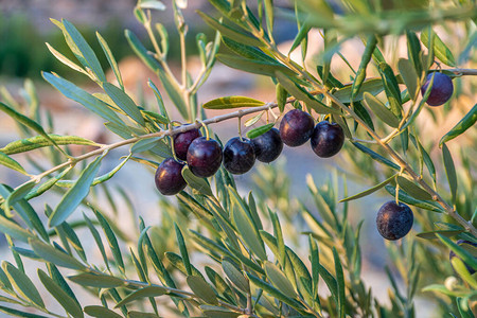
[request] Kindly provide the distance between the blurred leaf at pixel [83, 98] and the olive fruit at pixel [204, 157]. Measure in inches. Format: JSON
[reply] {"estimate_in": 2.4}
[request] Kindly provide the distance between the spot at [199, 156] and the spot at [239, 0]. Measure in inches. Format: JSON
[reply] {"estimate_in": 3.1}
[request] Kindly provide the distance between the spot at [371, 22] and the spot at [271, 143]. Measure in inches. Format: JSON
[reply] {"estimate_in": 6.1}
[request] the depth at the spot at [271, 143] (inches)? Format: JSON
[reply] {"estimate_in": 16.2}
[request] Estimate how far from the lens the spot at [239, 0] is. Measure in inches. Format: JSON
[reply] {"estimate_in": 12.9}
